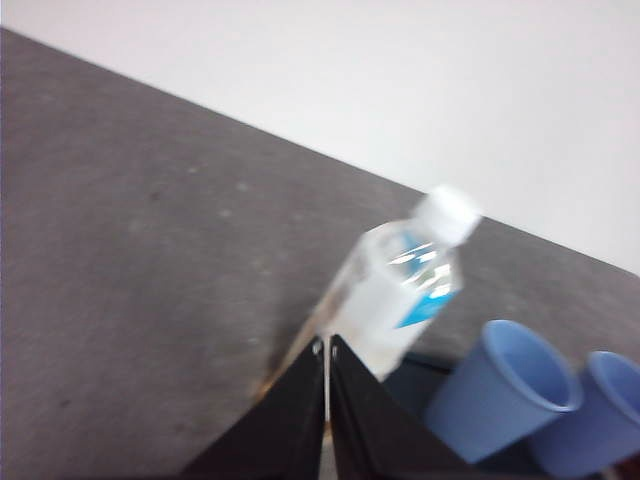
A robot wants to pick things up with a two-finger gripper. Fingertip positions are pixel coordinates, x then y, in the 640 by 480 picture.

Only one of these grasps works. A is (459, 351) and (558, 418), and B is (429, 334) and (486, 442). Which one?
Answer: A

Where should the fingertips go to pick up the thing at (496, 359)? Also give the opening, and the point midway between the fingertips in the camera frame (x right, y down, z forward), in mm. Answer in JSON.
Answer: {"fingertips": [[465, 340], [554, 431]], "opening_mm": 90, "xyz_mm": [144, 114, 364]}

